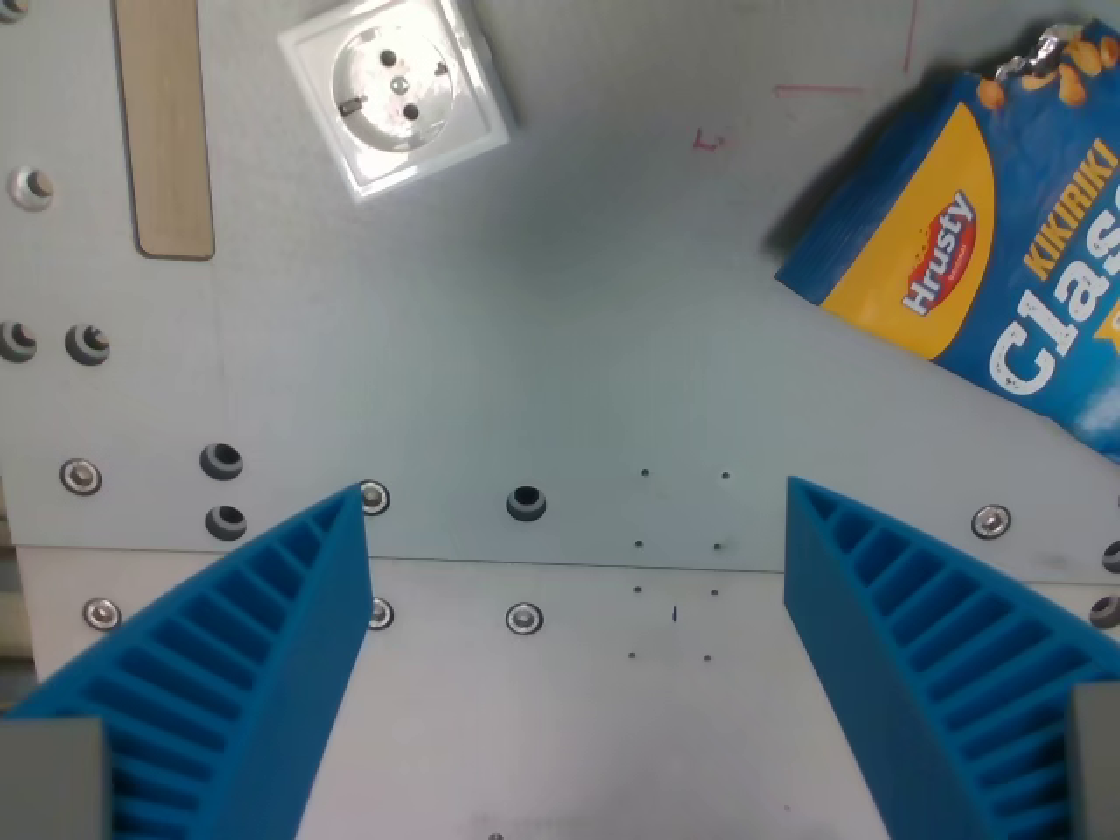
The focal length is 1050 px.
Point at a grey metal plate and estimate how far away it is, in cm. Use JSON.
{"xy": [578, 333], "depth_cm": 56.6}
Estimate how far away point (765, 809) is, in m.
0.722
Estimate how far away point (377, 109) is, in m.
0.475
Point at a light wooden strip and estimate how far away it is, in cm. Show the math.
Location: (170, 123)
Opposite edges: (126, 132), (204, 126)
Size in pixels = √((204 − 126)² + (132 − 126)²) = 78 px
Physical size ≈ 3.8 cm
Distance from the camera = focal length × physical size ÷ size in pixels = 1050 × 3.8 ÷ 78 = 51.2 cm
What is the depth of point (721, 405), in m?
0.588
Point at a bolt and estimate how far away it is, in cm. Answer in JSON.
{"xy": [525, 504], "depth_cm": 61.5}
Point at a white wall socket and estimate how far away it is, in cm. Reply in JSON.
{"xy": [398, 84], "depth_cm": 47.1}
